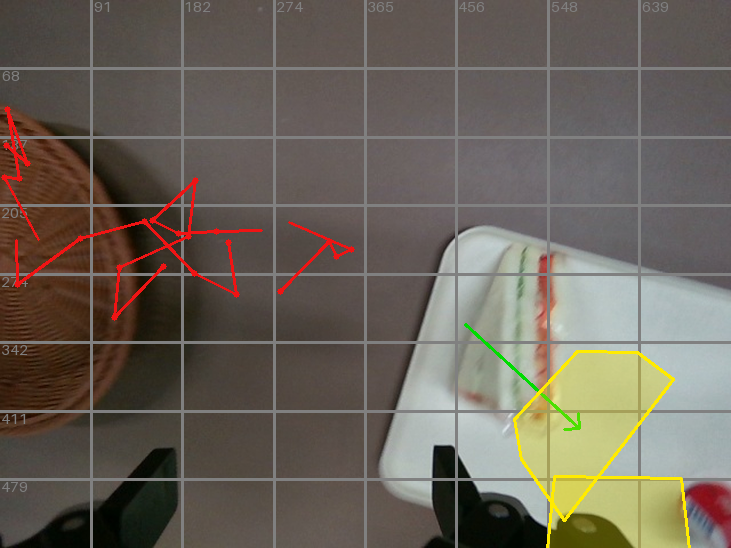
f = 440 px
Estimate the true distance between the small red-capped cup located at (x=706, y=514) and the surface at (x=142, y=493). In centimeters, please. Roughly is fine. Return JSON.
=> {"result_cm": 44}
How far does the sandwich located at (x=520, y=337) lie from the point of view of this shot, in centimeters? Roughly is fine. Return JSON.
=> {"result_cm": 31}
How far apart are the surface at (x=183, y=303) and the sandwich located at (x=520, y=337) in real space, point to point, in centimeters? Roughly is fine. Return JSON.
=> {"result_cm": 30}
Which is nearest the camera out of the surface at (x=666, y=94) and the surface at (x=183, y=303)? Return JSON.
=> {"result": "surface at (x=666, y=94)"}
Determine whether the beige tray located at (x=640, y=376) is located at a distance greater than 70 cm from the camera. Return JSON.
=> {"result": false}
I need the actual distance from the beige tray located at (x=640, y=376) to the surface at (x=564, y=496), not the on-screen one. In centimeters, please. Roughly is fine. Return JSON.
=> {"result_cm": 13}
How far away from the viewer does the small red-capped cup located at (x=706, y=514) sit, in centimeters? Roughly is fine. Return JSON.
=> {"result_cm": 36}
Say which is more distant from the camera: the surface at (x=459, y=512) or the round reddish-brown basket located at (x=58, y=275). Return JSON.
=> {"result": "round reddish-brown basket located at (x=58, y=275)"}
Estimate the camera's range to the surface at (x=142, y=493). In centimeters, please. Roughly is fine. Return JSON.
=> {"result_cm": 12}
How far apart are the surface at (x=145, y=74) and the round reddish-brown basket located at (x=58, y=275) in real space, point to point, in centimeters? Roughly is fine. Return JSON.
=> {"result_cm": 20}
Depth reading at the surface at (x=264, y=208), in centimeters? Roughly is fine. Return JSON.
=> {"result_cm": 39}
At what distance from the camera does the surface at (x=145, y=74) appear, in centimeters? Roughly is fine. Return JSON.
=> {"result_cm": 38}
